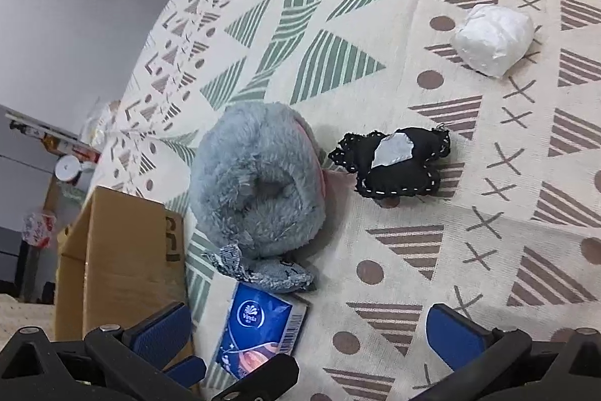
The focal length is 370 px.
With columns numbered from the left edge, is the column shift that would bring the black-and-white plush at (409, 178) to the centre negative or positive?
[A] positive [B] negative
B
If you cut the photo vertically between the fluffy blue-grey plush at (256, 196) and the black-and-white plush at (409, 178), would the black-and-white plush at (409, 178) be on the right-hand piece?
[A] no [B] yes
B
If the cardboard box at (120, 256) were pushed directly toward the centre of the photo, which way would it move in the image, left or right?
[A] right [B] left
A
